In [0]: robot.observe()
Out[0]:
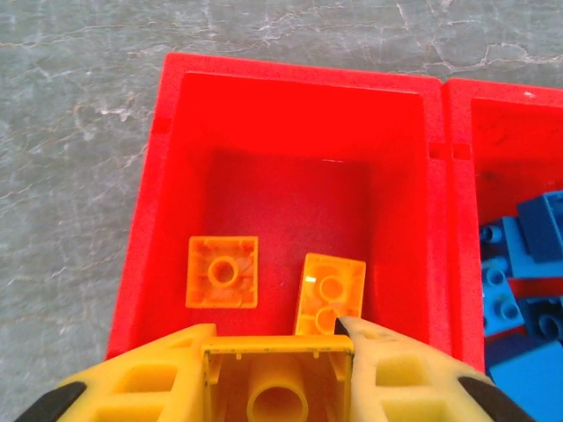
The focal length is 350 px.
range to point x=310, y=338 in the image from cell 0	74 millimetres
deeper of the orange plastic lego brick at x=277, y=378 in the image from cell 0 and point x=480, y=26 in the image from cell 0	Point x=480, y=26 in the image from cell 0
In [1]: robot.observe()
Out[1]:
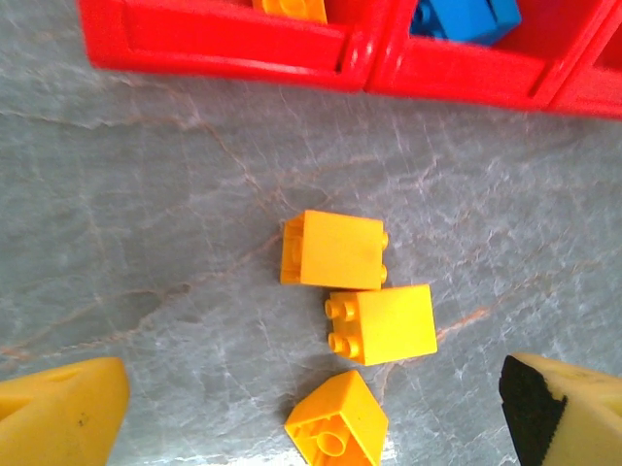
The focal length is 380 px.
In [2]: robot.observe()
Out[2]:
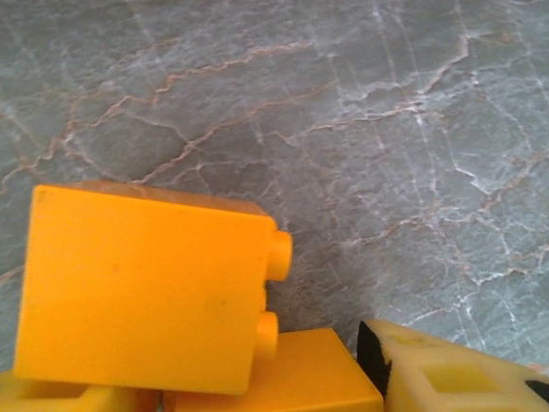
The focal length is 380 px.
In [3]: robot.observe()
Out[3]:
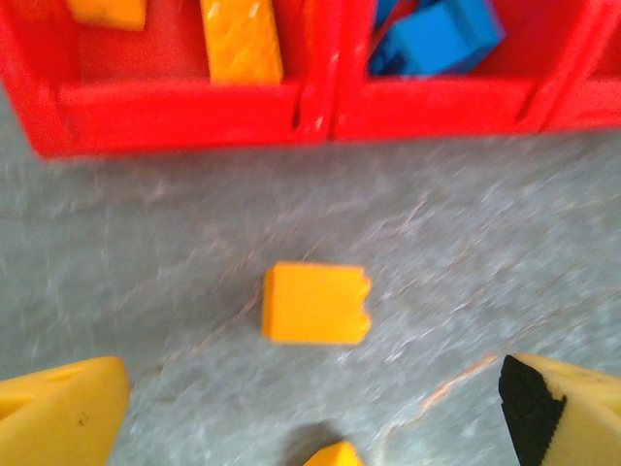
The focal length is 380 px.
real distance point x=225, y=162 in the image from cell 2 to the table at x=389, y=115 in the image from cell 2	44 millimetres
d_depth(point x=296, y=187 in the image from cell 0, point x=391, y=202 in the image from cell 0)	39 millimetres
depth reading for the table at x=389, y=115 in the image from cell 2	97 millimetres
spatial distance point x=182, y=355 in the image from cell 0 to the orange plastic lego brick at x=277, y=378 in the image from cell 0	21 millimetres
